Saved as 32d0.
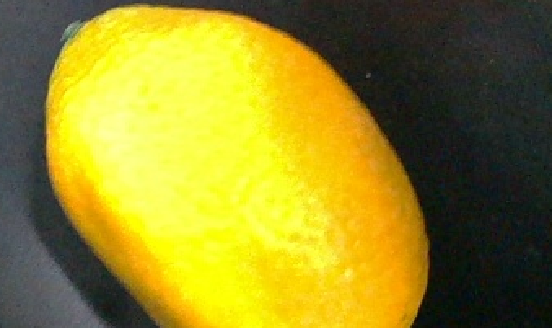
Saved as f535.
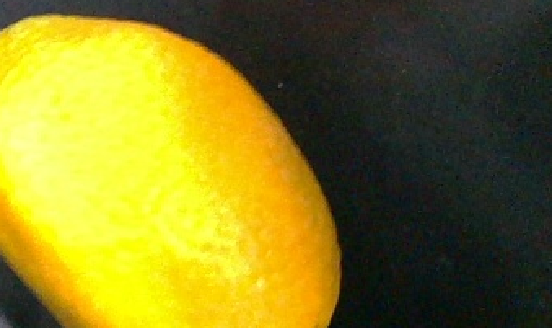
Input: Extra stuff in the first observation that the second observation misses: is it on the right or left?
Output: left
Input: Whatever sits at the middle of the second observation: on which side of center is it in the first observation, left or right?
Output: right
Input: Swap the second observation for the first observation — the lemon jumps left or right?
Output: right
